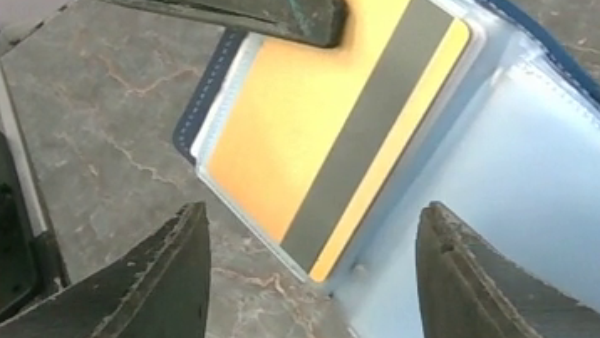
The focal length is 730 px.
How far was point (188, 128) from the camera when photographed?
23.6cm

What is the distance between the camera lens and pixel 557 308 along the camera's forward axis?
90 mm

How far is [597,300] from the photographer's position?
0.148 meters

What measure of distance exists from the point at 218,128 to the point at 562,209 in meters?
0.109

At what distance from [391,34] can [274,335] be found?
9.18 inches

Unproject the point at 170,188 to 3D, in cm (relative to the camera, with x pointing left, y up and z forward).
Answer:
(8.5, -1.2, 48.0)

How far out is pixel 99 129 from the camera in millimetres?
553

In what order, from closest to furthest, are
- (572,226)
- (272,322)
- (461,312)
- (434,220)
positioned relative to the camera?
(461,312)
(434,220)
(572,226)
(272,322)

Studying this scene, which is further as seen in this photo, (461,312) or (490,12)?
(490,12)

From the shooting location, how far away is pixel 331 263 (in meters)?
0.199

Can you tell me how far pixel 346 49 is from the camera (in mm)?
187

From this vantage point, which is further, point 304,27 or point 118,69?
point 118,69

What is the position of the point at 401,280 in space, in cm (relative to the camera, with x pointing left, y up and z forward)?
(-2.7, -2.9, 18.9)

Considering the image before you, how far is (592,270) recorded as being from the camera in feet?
0.487

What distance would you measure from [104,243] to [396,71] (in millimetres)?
340

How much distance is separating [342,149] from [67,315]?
11.2cm

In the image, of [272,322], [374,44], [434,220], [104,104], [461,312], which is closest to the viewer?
[461,312]

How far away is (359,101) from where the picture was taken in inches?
7.32

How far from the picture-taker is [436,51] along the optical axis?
16.9 cm

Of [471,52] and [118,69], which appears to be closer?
[471,52]

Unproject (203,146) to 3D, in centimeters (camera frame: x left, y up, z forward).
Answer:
(3.0, 0.7, 22.9)

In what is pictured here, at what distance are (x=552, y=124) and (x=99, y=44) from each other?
1.767 ft

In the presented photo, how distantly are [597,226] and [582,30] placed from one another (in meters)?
0.287
